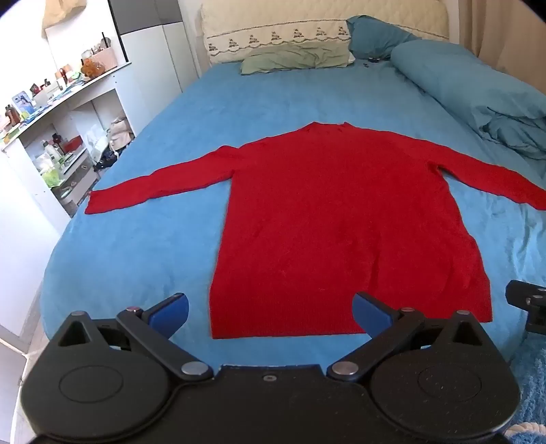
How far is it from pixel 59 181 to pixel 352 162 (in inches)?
46.88

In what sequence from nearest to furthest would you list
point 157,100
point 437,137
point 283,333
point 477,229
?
point 283,333
point 477,229
point 437,137
point 157,100

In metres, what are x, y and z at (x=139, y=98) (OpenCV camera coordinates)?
(-0.676, -0.713, 1.034)

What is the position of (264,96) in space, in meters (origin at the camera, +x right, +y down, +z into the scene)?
(-0.021, -0.545, 0.878)

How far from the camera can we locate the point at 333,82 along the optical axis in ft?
3.036

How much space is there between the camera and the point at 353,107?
0.717 meters

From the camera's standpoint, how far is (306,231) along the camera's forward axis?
397 millimetres

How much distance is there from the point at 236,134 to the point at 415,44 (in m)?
1.006

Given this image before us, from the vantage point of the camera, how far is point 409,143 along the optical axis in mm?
534

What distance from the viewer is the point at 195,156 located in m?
0.628

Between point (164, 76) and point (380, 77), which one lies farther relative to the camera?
point (164, 76)

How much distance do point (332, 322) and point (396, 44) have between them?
1.702 m

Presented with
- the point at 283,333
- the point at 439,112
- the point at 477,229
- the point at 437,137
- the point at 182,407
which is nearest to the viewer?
the point at 182,407

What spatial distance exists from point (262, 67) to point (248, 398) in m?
1.497

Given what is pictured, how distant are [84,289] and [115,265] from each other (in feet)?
0.283

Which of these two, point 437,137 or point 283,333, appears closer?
point 283,333

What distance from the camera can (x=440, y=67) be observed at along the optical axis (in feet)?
2.044

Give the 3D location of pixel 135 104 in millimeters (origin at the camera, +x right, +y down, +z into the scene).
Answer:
(-678, -662, 1012)

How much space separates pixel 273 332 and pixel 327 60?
1384 millimetres

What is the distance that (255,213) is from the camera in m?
0.442

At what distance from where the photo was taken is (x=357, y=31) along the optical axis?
3.809 feet

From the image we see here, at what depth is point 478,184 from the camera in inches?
16.24

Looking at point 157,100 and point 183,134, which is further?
point 157,100
